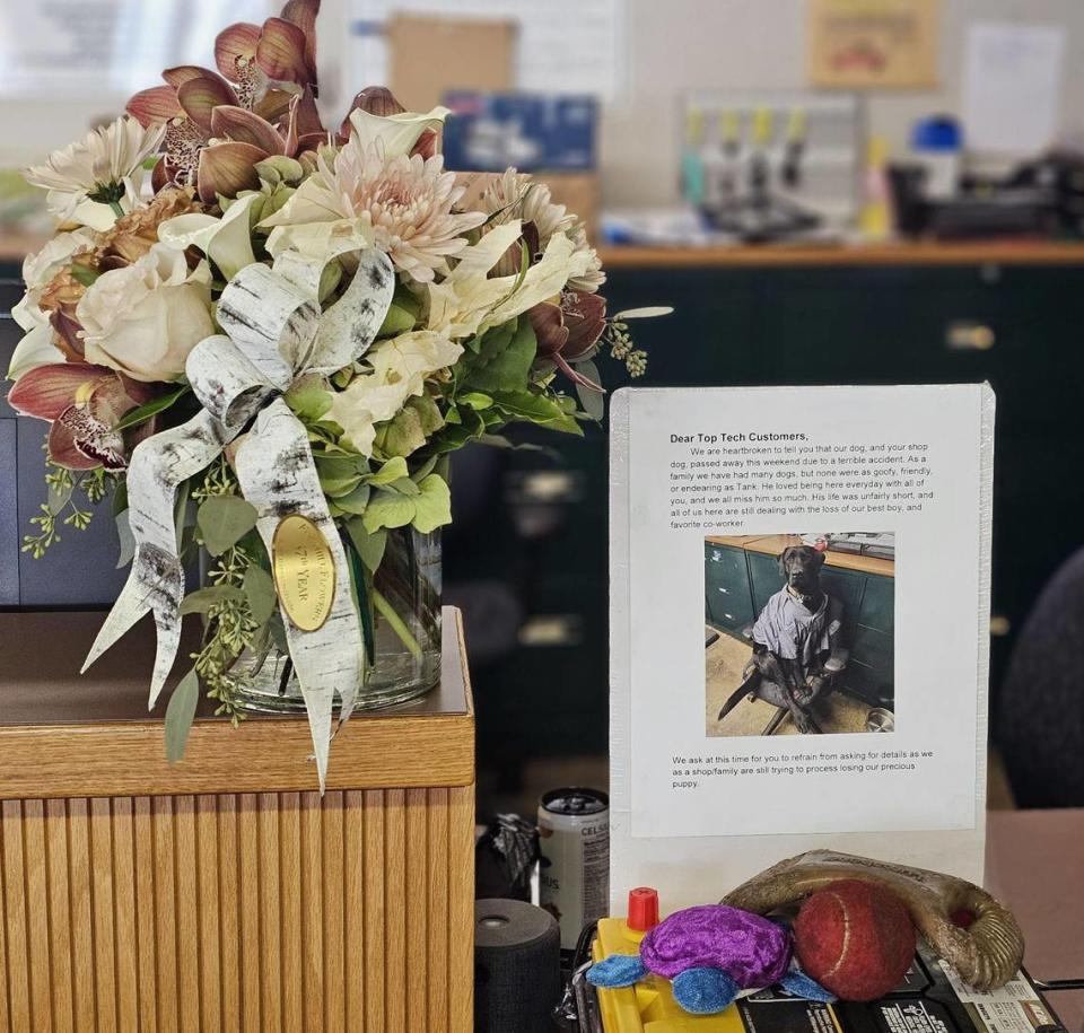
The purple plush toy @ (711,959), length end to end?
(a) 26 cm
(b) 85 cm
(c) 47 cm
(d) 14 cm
d
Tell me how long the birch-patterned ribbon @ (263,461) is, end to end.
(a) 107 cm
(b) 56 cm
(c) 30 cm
c
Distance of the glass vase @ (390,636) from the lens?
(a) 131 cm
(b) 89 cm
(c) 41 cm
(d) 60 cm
a
